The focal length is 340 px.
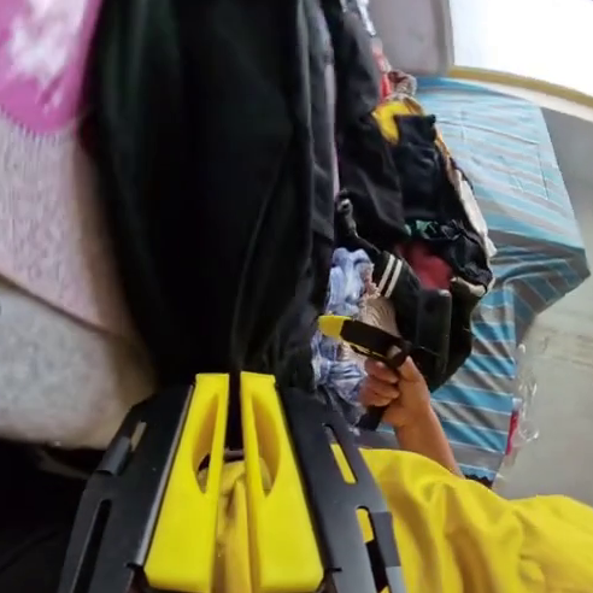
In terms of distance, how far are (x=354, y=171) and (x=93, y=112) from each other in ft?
2.786

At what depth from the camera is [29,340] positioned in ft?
0.433

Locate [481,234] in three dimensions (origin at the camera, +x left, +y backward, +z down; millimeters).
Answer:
(-669, -1172, -249)

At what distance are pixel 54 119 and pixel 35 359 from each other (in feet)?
0.412

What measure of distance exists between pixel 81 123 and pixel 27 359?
0.435ft

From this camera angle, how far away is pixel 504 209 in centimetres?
157.1

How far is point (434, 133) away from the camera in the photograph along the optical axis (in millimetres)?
1085

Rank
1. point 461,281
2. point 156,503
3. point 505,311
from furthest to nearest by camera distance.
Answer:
point 505,311 > point 461,281 > point 156,503

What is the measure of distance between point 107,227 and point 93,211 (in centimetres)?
1.4

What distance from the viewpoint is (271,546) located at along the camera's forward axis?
0.189 feet

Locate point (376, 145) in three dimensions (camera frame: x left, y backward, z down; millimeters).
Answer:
(-236, -945, -433)

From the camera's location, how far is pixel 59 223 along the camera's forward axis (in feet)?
0.487

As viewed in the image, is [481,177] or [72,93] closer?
[72,93]

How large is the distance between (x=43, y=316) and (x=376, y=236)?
2.893 feet

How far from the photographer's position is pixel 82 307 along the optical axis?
16.4 cm

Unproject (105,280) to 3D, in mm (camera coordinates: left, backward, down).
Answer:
(111, -181, -14)

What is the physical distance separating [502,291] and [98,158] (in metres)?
1.717

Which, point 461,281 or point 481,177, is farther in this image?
point 481,177

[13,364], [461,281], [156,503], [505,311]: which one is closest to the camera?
[156,503]

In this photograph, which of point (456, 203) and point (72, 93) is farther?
point (456, 203)

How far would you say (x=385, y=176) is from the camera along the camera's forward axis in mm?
963

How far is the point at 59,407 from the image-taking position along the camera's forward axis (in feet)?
0.489

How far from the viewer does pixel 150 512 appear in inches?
2.30
